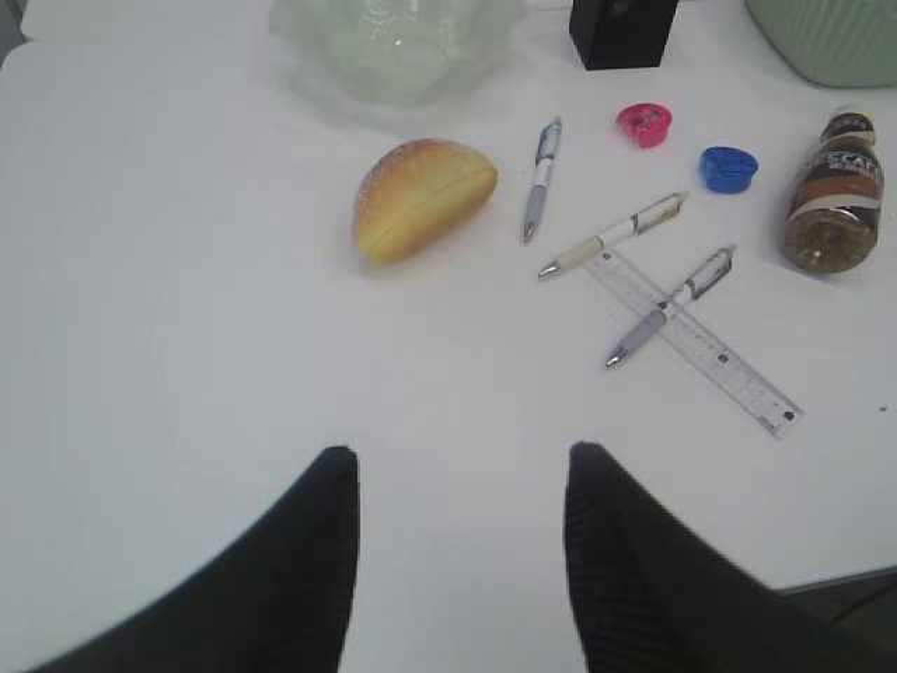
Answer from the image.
how far sideways is the ruler from the tool tip
[1] 15.8 centimetres right
[2] 15.8 centimetres left
[1] 15.8 centimetres right
how far sideways is the bread from the tool tip
(in cm)
1.7 centimetres left.
how far sideways is the pen located at x=715, y=269 from the tool tip
[1] 17.8 centimetres left
[2] 17.8 centimetres right
[2] 17.8 centimetres right
How far does the hand need to go straight ahead to be even with the pen located at x=715, y=269?
[1] 55.3 centimetres
[2] 35.5 centimetres
[2] 35.5 centimetres
